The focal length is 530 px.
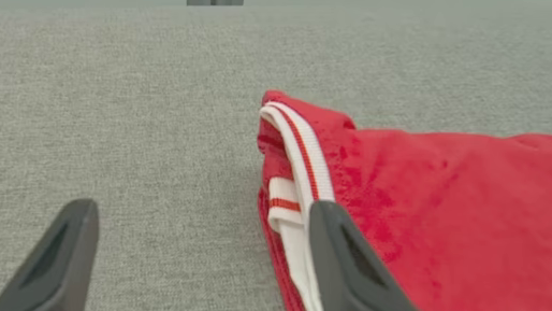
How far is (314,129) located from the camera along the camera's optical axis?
0.20m

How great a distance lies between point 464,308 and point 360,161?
61 millimetres

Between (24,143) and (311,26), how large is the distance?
21.3 centimetres

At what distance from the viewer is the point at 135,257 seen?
184 mm

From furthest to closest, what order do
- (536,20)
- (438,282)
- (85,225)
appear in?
(536,20)
(438,282)
(85,225)

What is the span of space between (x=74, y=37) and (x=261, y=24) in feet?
0.41

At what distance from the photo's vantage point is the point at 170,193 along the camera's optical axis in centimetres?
21.3

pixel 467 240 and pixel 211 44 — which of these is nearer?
pixel 467 240

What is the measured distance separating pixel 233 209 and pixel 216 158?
32mm

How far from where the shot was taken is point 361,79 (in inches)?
12.12

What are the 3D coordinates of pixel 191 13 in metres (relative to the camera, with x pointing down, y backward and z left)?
(-0.100, -0.373, 0.059)

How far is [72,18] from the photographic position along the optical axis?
34.6cm

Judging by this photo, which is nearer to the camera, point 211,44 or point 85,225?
point 85,225

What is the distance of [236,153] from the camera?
238 millimetres

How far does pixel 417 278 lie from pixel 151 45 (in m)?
0.22

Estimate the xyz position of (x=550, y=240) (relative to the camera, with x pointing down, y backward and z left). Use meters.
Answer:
(0.028, -0.185, -0.089)

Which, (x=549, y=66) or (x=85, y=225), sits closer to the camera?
(x=85, y=225)

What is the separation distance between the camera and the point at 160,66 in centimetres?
29.6

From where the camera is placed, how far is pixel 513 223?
0.620 ft

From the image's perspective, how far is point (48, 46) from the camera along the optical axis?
11.90 inches

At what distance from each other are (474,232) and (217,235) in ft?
0.29

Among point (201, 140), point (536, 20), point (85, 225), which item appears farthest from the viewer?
point (536, 20)

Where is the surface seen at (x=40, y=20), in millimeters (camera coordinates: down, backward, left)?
(-91, -338, 157)
